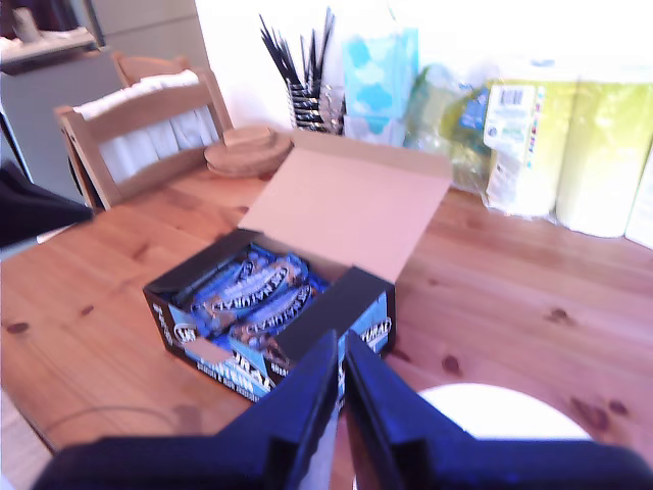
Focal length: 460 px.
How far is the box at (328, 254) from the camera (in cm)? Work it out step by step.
Physical span ≈ 33.6 cm
Opposite edges: (210, 376), (426, 154)
Span in the image = √((426 − 210)² + (376 − 154)²) = 310 px
Distance from the camera = focal length × physical span ÷ span in the image = 460 × 33.6 ÷ 310 = 49.9 cm
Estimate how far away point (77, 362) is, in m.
0.54
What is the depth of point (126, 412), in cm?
47.2
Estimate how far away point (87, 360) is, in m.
0.54
